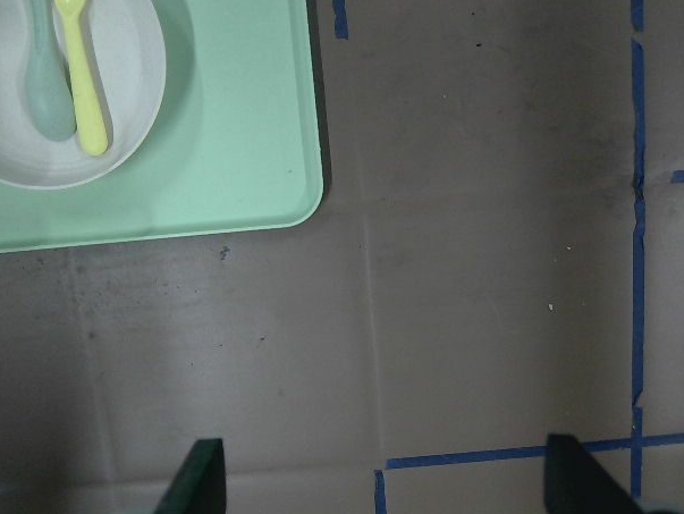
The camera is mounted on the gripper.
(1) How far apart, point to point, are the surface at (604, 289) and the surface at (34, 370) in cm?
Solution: The distance is about 50.5 centimetres.
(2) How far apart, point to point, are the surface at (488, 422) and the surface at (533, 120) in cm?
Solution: The distance is about 26.6 centimetres.
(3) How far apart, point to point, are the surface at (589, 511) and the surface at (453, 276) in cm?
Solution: The distance is about 34.1 centimetres.
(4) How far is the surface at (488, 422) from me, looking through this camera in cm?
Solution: It's about 47.6 centimetres away.
